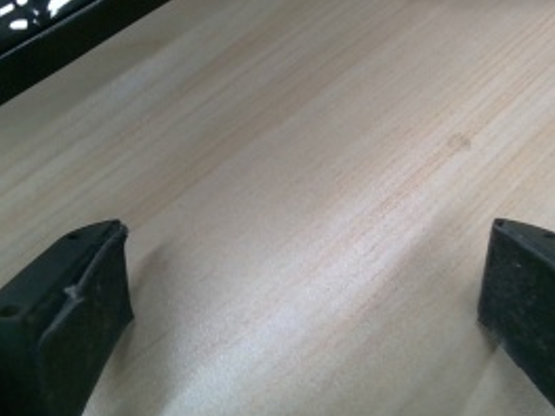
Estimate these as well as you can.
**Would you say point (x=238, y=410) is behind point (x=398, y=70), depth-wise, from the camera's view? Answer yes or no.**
no

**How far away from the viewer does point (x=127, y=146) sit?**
12cm

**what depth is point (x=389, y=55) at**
14cm

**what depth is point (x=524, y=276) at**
8cm

